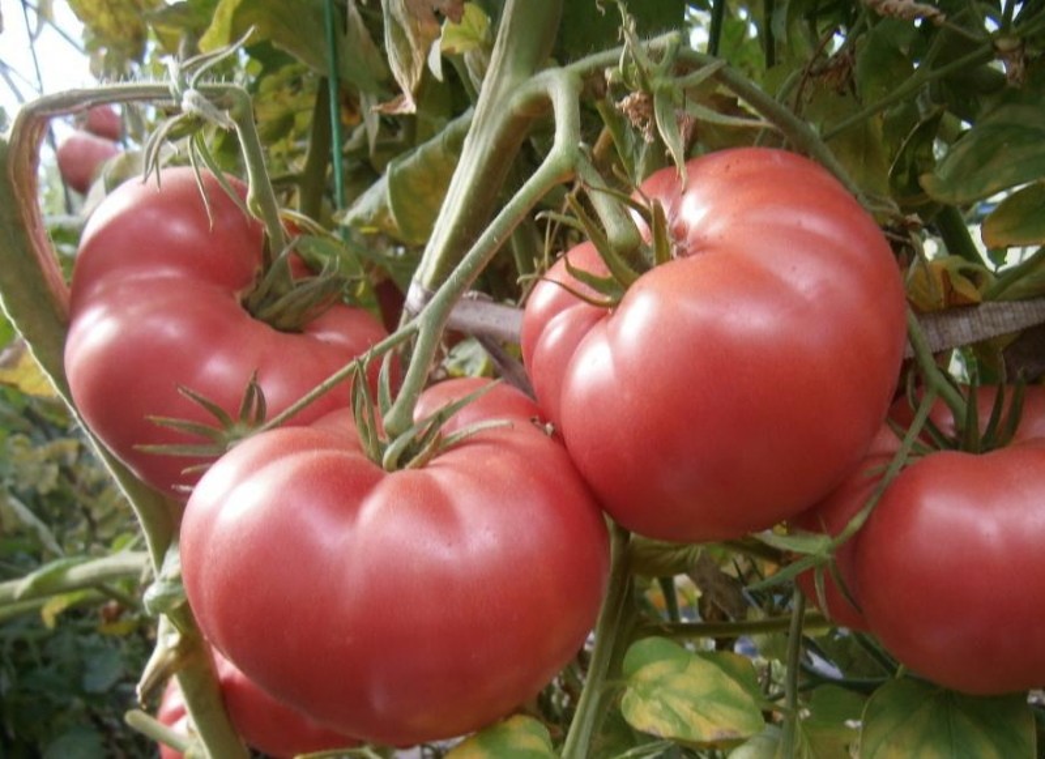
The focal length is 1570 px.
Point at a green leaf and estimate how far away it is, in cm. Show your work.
Location: (689, 694)
Edges: (625, 674), (762, 716)
Span in pixels = √((762 − 625)² + (716 − 674)²) = 143 px
True span ≈ 3.8 cm
Depth = focal length × true span ÷ span in pixels = 1570 × 3.8 ÷ 143 = 41.7 cm
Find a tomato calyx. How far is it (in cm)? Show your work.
Location: (413, 435)
Edges: (357, 427), (508, 423)
Span in pixels = √((508 − 357)² + (427 − 423)²) = 151 px
True span ≈ 3.8 cm
Depth = focal length × true span ÷ span in pixels = 1570 × 3.8 ÷ 151 = 39.5 cm
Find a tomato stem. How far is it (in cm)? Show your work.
Location: (489, 237)
Edges: (387, 427), (578, 77)
Span in pixels = √((578 − 387)² + (427 − 77)²) = 399 px
True span ≈ 10.1 cm
Depth = focal length × true span ÷ span in pixels = 1570 × 10.1 ÷ 399 = 39.7 cm
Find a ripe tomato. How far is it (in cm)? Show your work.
Location: (400, 571)
Edges: (184, 575), (608, 563)
Span in pixels = √((608 − 184)² + (575 − 563)²) = 424 px
True span ≈ 10.0 cm
Depth = focal length × true span ÷ span in pixels = 1570 × 10.0 ÷ 424 = 37.0 cm
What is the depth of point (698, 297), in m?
0.363
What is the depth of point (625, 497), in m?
0.380
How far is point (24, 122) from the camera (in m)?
0.461
